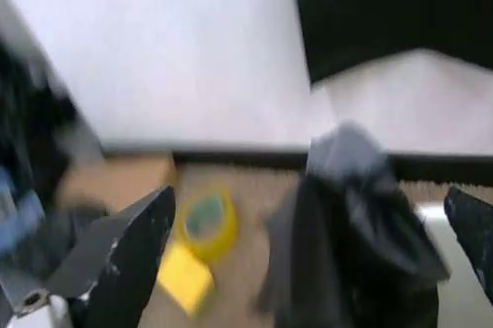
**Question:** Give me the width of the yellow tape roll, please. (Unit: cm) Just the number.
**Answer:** 11.2

